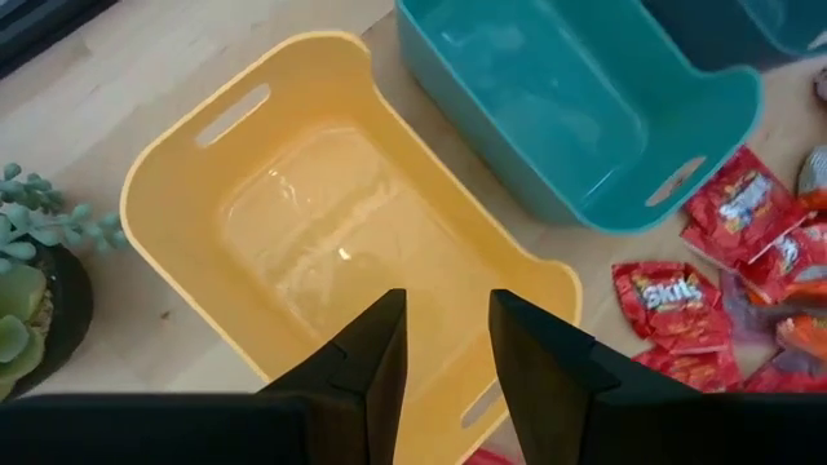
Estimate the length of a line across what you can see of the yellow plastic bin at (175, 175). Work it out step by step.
Real size ≈ 20.4 cm
Edges: (206, 99), (502, 422)
Size in pixels = √((502 − 206)² + (422 − 99)²) = 438 px
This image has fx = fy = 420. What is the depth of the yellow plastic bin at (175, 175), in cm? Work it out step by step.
Depth = focal length × real size / size in pixels = 420 × 20.4 / 438 = 19.6 cm
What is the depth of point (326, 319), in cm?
26.2
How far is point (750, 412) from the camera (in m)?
0.04
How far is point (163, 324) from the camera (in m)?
0.26
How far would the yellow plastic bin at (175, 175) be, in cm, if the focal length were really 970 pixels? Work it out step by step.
Depth = focal length × real size / size in pixels = 970 × 20.4 / 438 = 45.2 cm
